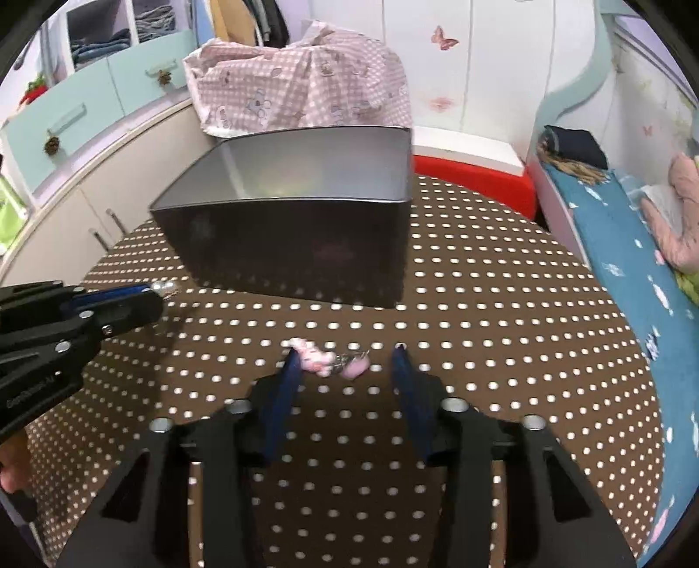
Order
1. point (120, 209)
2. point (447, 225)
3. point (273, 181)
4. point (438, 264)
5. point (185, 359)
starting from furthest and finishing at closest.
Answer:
point (120, 209) > point (447, 225) > point (438, 264) > point (185, 359) > point (273, 181)

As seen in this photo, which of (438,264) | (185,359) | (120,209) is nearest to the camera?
(185,359)

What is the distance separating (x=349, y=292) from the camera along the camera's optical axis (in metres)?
0.142

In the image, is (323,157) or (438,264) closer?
(323,157)

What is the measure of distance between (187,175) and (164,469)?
0.537 ft

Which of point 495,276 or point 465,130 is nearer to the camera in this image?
point 495,276

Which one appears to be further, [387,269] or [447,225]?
[447,225]

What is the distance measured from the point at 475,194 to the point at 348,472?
0.228 metres

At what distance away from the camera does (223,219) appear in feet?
0.379

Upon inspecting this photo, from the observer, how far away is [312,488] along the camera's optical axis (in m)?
0.094

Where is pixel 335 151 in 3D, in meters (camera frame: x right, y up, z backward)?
(-0.005, 0.073, -0.128)

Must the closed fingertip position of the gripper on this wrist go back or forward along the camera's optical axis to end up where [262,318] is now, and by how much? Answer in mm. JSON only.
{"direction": "forward", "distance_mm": 22}

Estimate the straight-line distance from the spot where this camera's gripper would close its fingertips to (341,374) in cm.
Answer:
0.5

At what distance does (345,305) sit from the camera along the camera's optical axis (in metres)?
0.151

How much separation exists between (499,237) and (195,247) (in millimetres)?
204

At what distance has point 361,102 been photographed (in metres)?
0.692

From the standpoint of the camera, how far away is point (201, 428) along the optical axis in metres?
0.069

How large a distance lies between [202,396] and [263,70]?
29.53 inches

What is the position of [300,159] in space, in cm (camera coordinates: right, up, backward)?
(-2.3, 6.7, -12.6)

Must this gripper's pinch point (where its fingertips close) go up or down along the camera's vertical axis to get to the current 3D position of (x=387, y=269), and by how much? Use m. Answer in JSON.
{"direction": "up", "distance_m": 0.046}

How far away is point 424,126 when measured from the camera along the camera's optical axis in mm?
1145

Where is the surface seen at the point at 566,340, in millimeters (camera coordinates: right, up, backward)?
(133, -30, -119)

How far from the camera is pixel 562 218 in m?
0.696

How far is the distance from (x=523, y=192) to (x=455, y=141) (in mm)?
377

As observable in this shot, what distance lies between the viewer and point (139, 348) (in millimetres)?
143

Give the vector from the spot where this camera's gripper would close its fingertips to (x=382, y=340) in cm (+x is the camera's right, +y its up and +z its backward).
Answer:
(1.8, 1.1, -0.7)

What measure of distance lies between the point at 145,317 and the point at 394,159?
150 millimetres
